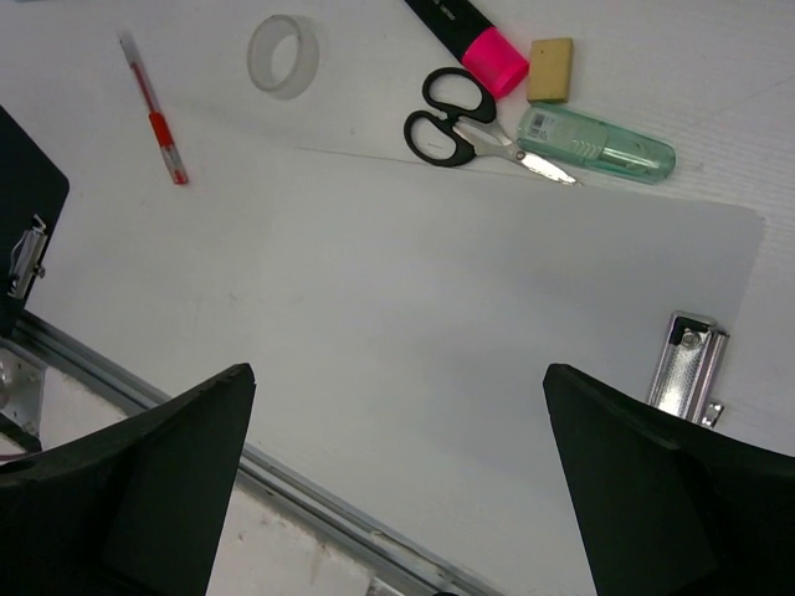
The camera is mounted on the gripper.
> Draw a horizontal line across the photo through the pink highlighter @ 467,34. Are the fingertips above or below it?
Below
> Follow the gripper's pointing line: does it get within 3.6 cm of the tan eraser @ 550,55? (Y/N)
N
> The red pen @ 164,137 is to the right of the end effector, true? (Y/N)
N
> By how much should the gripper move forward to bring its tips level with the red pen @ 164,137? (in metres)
Approximately 0.29 m
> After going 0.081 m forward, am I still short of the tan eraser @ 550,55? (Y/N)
Y
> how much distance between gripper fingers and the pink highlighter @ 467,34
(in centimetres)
Approximately 23 cm
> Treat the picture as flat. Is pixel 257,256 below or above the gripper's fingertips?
Above
